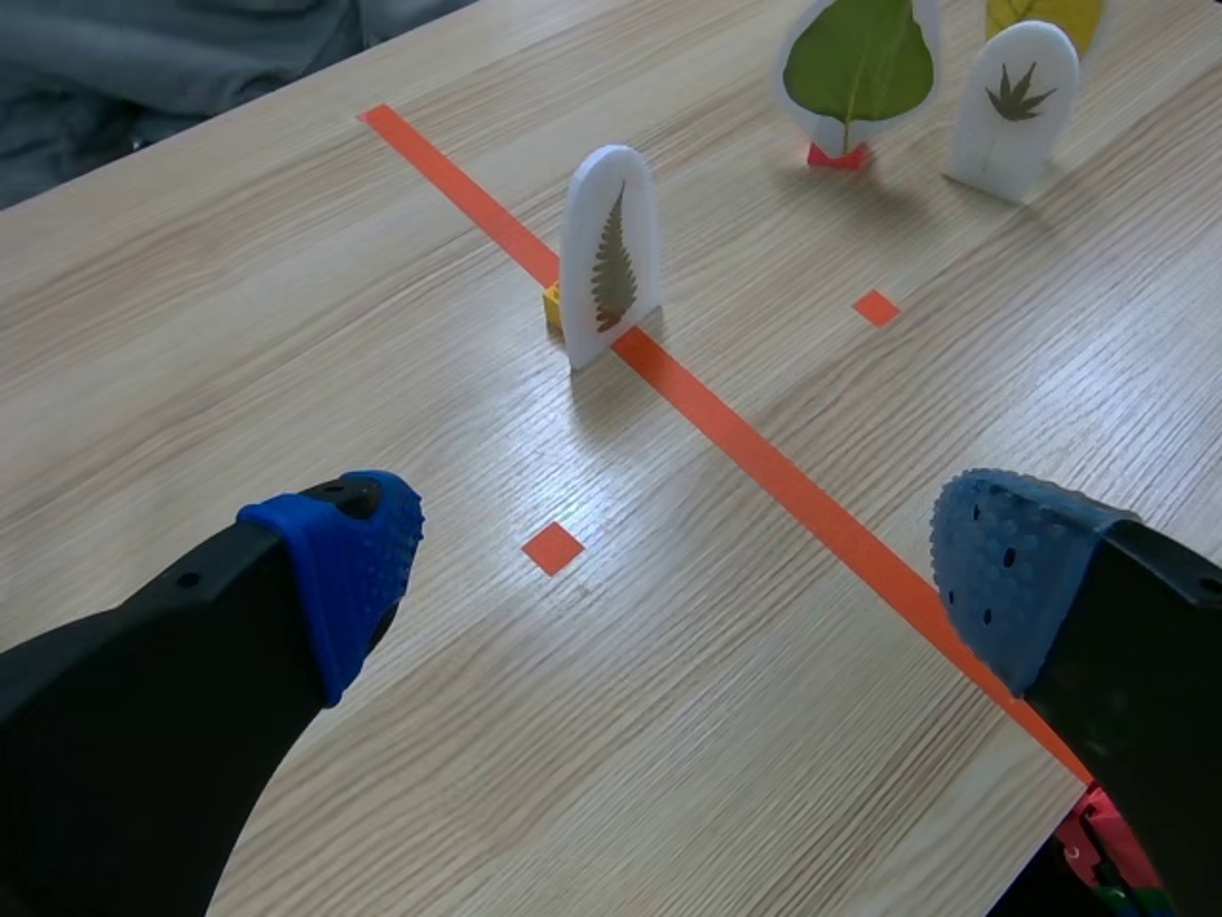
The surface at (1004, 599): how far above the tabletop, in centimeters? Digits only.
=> 21.0
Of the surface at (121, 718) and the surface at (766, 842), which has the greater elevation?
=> surface at (121, 718)
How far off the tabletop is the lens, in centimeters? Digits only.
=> 30.6
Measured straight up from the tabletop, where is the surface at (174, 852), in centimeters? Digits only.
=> 22.3
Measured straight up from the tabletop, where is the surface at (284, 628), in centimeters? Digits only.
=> 21.8
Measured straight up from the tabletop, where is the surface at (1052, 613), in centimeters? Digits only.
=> 21.7
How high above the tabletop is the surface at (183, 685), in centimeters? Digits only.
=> 23.0
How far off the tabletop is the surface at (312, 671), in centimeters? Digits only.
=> 20.8
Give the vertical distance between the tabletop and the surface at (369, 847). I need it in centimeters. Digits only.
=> 0.0
